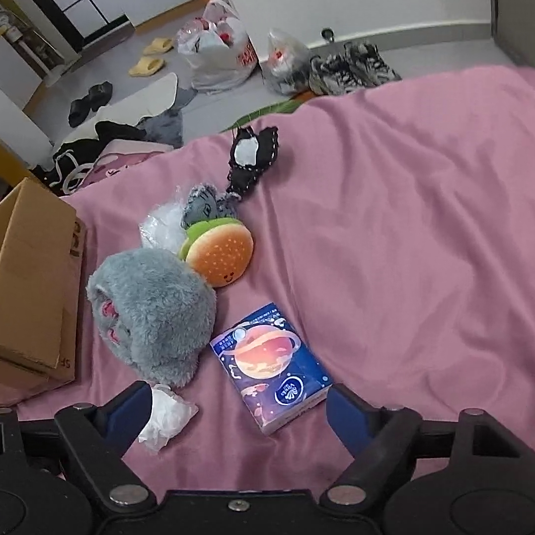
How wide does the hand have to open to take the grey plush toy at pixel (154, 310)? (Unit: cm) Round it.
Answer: ~9 centimetres
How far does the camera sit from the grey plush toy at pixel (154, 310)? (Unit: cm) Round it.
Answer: ~23 centimetres
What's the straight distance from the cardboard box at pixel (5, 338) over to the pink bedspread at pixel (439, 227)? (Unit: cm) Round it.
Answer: ~33 centimetres
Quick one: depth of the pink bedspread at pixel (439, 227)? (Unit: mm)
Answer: ~229 millimetres
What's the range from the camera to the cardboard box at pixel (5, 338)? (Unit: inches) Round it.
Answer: ~9 inches
